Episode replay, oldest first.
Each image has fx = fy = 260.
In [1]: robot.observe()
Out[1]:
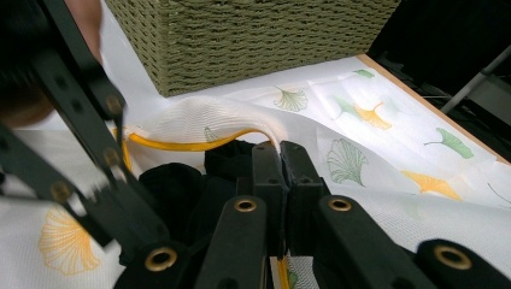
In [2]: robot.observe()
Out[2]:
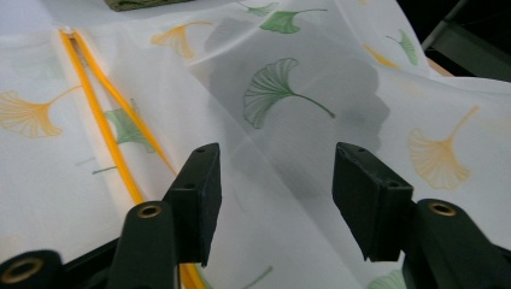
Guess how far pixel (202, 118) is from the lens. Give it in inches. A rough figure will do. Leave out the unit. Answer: 8
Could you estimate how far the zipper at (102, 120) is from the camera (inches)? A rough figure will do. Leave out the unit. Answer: 8
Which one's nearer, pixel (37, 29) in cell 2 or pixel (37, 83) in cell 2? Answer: pixel (37, 83) in cell 2
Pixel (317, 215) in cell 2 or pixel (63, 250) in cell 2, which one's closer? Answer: pixel (63, 250) in cell 2
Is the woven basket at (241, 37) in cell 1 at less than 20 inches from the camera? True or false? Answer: true
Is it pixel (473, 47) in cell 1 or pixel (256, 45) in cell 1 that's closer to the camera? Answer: pixel (256, 45) in cell 1
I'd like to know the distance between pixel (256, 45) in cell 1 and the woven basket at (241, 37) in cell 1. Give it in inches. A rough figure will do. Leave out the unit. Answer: 1
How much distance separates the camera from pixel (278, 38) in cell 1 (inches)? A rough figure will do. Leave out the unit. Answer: 13
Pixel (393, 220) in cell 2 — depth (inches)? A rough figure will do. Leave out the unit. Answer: 3
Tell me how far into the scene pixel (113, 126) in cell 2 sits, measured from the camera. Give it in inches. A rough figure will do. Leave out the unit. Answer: 8
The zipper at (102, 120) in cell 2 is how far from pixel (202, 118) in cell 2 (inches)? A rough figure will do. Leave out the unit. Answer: 3
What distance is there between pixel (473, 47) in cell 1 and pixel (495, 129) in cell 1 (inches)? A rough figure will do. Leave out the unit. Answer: 19
